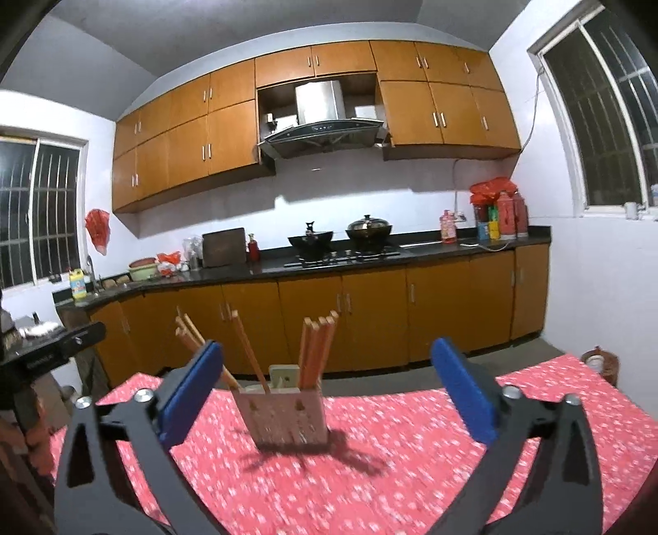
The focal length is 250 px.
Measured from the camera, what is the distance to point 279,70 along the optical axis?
143.9cm

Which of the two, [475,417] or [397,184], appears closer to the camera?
[475,417]

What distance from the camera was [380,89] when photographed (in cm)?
143.0

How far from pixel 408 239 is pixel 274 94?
1.551 meters

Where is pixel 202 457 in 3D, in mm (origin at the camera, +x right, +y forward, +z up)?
(-216, 303, -324)

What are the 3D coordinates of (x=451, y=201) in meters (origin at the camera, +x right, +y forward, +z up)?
(1.000, 1.846, 0.533)

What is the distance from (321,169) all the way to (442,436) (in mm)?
1906

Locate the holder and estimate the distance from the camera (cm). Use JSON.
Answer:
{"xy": [284, 416], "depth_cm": 31.8}

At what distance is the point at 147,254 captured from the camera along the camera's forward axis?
2110 mm

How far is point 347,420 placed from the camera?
0.406m

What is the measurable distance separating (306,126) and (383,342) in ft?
4.696

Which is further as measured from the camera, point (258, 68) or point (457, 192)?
point (457, 192)

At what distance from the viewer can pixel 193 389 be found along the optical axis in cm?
8.0

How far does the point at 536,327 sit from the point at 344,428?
1.832m

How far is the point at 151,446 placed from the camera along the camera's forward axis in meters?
0.043

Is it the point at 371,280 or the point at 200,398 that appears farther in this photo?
the point at 371,280

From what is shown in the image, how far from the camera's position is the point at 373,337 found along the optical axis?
148.3 cm

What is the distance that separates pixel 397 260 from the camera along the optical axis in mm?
1399
